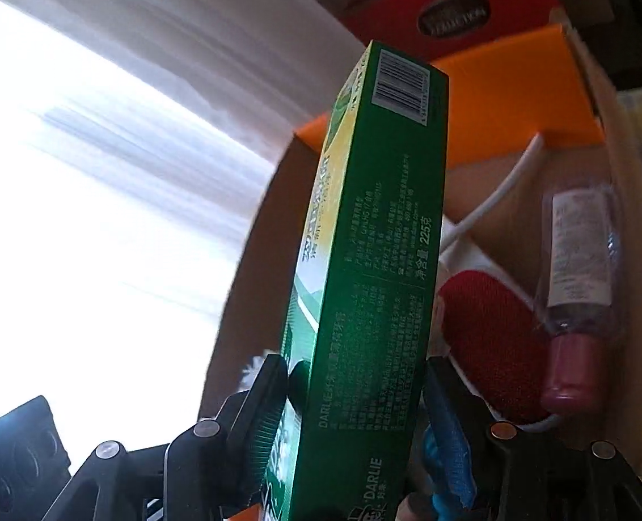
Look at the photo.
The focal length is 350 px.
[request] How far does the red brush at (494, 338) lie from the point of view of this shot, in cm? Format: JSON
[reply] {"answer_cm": 16.2}
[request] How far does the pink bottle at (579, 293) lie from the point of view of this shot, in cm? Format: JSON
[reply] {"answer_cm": 11.5}
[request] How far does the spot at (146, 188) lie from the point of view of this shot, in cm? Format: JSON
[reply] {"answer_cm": 33.5}
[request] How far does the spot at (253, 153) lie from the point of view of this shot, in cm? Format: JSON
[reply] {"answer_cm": 33.0}
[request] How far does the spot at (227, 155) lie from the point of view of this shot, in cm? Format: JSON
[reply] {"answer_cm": 33.8}
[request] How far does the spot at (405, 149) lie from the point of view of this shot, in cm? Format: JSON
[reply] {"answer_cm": 12.6}
